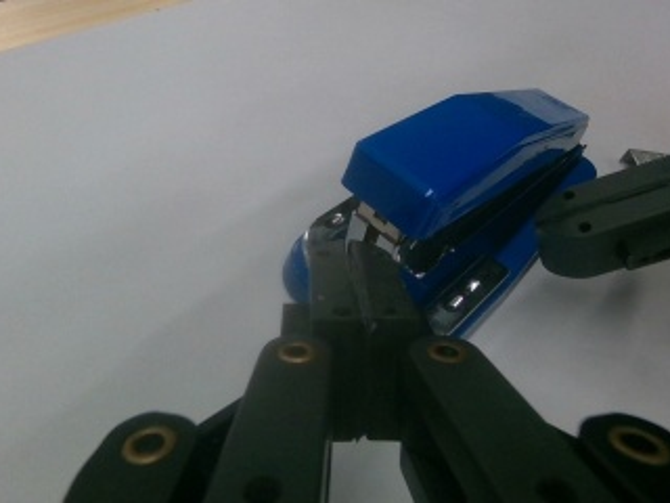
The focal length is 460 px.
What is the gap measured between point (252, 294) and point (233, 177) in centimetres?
5.4

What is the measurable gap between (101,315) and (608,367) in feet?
0.507

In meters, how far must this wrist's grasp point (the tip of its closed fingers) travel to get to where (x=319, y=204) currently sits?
0.062

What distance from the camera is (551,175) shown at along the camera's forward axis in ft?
0.564

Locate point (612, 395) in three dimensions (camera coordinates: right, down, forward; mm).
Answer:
(82, 43, 140)

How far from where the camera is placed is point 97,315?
12.9 centimetres

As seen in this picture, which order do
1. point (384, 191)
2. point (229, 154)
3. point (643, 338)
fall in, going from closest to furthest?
1. point (384, 191)
2. point (643, 338)
3. point (229, 154)

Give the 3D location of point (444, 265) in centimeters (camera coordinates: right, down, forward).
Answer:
(3.1, 0.4, 13.4)

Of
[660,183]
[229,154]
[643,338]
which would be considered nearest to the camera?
[660,183]

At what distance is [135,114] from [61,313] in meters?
0.097

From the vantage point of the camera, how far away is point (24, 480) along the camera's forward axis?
10.0 centimetres

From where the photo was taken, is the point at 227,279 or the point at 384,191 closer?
the point at 384,191

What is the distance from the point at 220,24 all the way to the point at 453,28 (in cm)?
13.9

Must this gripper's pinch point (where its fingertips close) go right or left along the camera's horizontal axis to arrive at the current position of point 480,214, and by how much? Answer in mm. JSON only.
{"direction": "right", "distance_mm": 43}

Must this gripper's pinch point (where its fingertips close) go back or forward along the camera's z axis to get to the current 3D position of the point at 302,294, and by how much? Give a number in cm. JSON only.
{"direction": "forward", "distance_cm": 2.4}

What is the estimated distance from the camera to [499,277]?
141 millimetres

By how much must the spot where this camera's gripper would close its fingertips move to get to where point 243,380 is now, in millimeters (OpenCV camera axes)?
(-26, 28, 10)

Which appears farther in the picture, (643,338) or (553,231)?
(643,338)

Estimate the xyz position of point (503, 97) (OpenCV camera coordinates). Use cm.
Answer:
(4.8, -4.5, 13.5)

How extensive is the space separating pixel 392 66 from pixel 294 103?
0.066m

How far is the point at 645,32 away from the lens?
0.312 m

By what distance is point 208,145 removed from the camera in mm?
182

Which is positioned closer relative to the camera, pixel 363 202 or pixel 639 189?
pixel 363 202

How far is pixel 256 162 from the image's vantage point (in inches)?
7.09

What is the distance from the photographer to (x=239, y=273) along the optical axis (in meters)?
0.146

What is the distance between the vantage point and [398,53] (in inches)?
9.84
